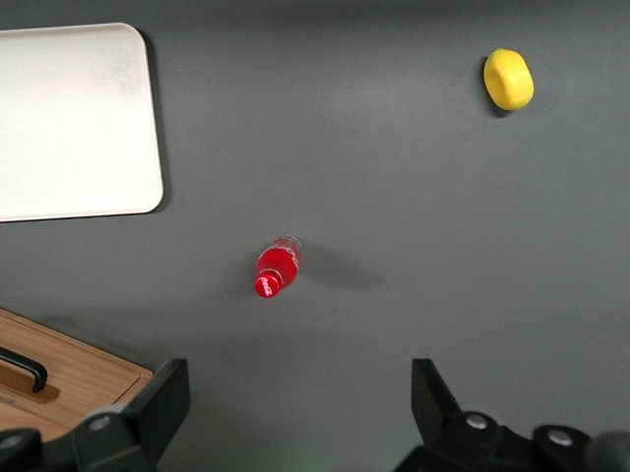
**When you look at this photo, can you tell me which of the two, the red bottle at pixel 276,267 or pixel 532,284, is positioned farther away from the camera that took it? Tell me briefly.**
That's pixel 532,284.

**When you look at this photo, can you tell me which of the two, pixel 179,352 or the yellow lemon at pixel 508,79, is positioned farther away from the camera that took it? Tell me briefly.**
That's pixel 179,352.

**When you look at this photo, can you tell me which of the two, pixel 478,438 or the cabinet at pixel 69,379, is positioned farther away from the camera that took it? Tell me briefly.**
That's the cabinet at pixel 69,379.

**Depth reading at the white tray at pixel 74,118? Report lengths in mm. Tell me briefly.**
Depth: 553 millimetres.

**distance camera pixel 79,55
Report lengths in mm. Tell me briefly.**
It's 539 millimetres away.

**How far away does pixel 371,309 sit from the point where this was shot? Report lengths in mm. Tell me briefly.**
That's 600 millimetres.

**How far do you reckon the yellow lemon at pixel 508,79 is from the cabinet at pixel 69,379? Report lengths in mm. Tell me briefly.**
Somewhere around 731 millimetres.

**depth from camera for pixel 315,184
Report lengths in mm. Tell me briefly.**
Roughly 569 millimetres from the viewpoint.

